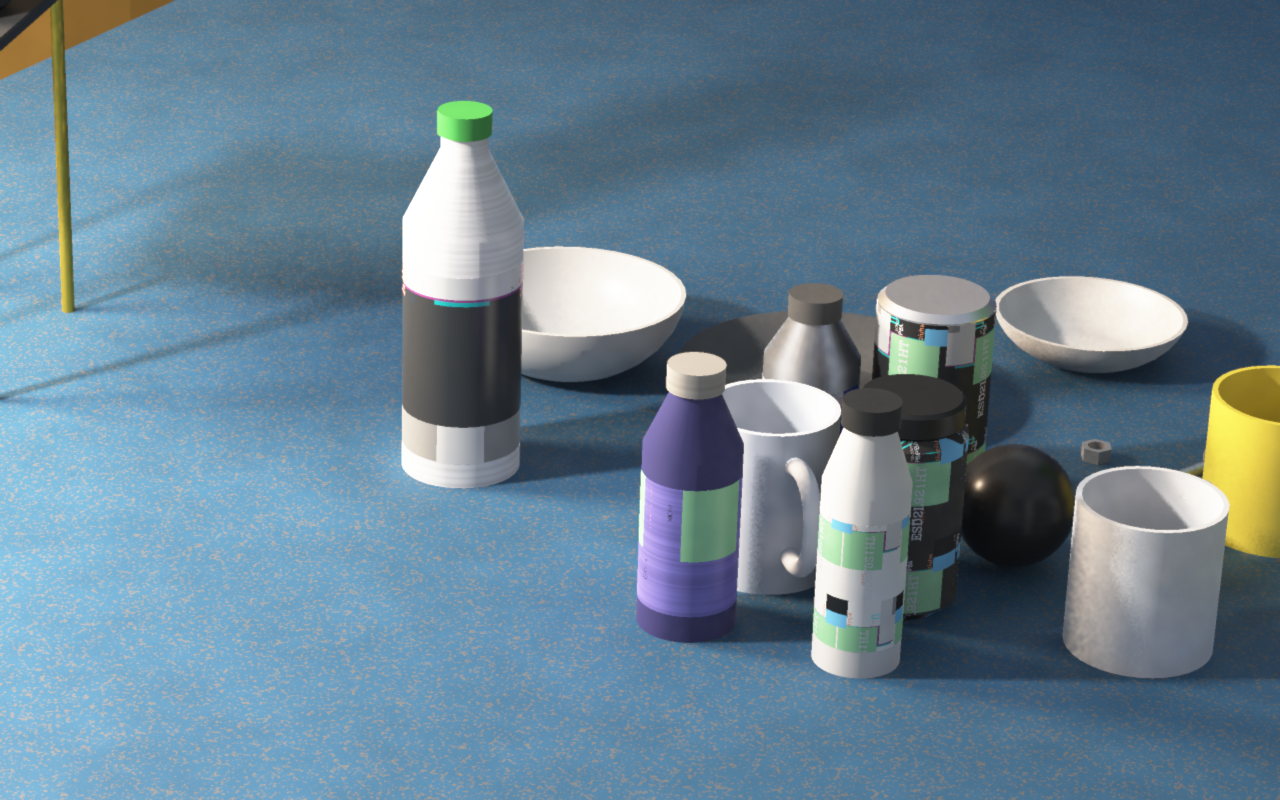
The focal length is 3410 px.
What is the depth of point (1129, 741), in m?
1.684
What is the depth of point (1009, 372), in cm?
209.5
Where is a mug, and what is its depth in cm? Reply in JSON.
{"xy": [1145, 571], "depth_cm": 171.9}
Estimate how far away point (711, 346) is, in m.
2.070
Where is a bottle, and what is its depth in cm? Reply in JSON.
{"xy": [690, 507], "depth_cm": 173.0}
